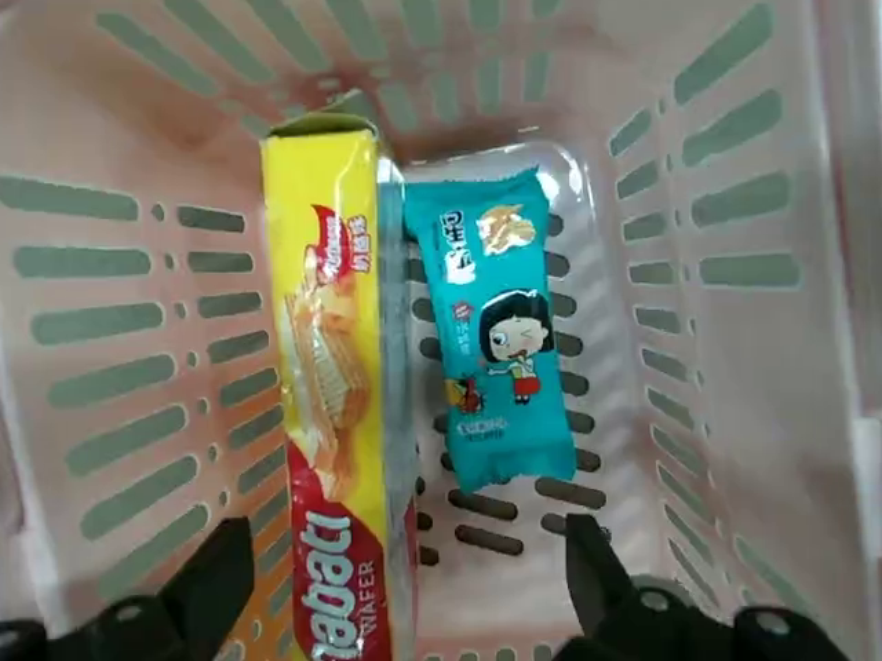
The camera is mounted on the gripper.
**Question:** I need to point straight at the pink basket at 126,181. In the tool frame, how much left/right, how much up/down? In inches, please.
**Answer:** It's 3.5 in left and 3.9 in up.

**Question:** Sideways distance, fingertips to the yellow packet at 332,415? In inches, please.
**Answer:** From here, 0.9 in left.

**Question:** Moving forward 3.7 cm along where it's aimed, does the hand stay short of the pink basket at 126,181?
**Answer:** no

